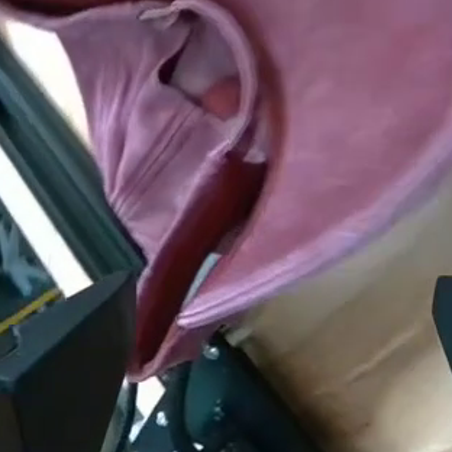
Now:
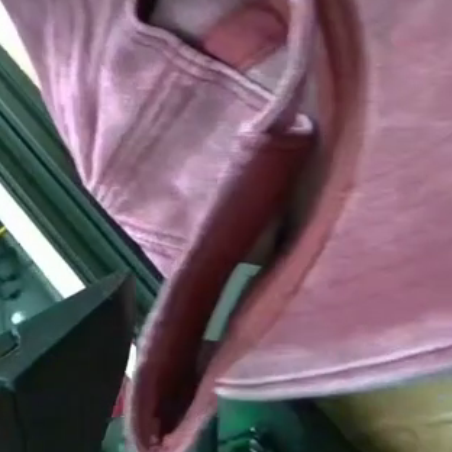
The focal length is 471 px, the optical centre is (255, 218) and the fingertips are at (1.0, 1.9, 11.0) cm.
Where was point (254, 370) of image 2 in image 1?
[202, 303]
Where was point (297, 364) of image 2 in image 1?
[225, 293]
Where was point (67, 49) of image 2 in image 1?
[111, 94]
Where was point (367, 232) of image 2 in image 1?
[276, 221]
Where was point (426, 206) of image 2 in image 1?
[305, 202]
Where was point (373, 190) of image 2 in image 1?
[283, 196]
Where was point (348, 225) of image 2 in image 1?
[268, 217]
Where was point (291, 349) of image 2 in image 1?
[224, 287]
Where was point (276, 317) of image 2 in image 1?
[221, 272]
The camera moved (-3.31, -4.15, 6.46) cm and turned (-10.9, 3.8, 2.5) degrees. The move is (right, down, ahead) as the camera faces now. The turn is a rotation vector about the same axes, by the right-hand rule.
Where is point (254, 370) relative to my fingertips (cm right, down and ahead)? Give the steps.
Match in image 1: (202, 303)
Lens distortion: small
Corrected for the turn = (202, 303) rotated by (10.9, -3.8, -2.5) degrees = (173, 216)
Parallax in y = 216 - 370 = -154 px
Pixels from centre = 216 - 218 = -2 px
Depth = (focal length * move down - pixels from centre * move ahead) / parallax = (471 * (-4.15) - (-2) * 6.46) / (-154) = (-1954.65 - (-12.92)) / (-154) = -1941.73 / (-154) = 12.6 cm
Right of the camera = (x - centre x) * depth / focal length = (254 - 255) * 12.6 / 471 = 0.0 cm
Down from the camera = (y - centre y) * depth / focal length = (370 - 218) * 12.6 / 471 = 4.1 cm
Offset = (right, down, depth) - fingertips = (0.0, 4.1, 12.6) - (1.0, 1.9, 11.0) = (-1.0, 2.2, 1.6) cm
Between the fingers? no
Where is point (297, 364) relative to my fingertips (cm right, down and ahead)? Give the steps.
Match in image 1: (225, 293)
Lens distortion: small
Corrected for the turn = (225, 293) rotated by (10.9, -3.8, -2.5) degrees = (195, 205)
Parallax in y = 205 - 364 = -159 px
Pixels from centre = 205 - 218 = -13 px
Depth = (focal length * move down - pixels from centre * move ahead) / parallax = (471 * (-4.15) - (-13) * 6.46) / (-159) = (-1954.65 - (-83.98)) / (-159) = -1870.67 / (-159) = 11.8 cm
Right of the camera = (x - centre x) * depth / focal length = (297 - 255) * 11.8 / 471 = 1.1 cm
Down from the camera = (y - centre y) * depth / focal length = (364 - 218) * 11.8 / 471 = 3.7 cm
Offset = (right, down, depth) - fingertips = (1.1, 3.7, 11.8) - (1.0, 1.9, 11.0) = (0.1, 1.8, 0.8) cm
Between the fingers? no
